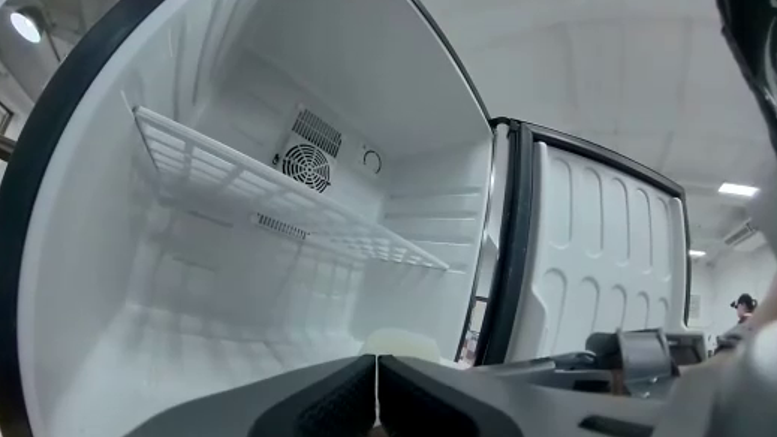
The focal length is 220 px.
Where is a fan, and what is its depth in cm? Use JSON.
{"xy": [303, 162], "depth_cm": 32.3}
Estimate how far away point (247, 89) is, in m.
0.255
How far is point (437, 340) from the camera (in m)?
0.294
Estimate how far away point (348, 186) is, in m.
0.392
